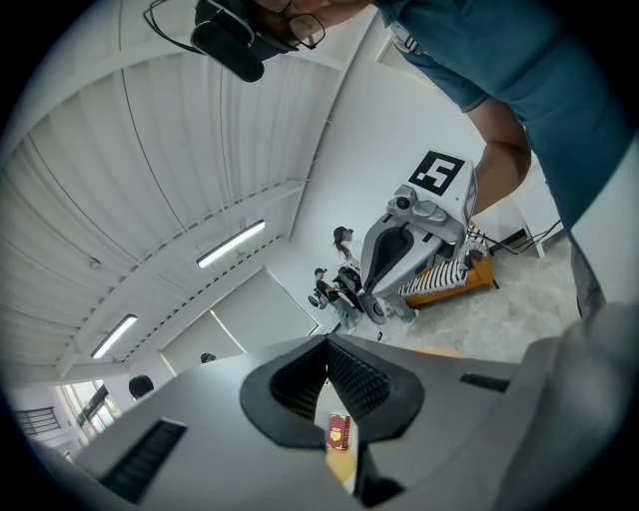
Prompt: what is distance of point 310,247 to the camera
Roughly is fine.
Response: I'd estimate 3.8 m.

Prompt: Give me the range from the camera to point 299,331. Roughly is fine.
Response: The depth is 3.5 m.

Prompt: What distance separates point 299,202 from the camera? Roughly is fine.
Response: The camera is 2.9 m from point 299,202.

Prompt: Range to point 294,271? Roughly is fine.
Response: The camera is 4.0 m from point 294,271.

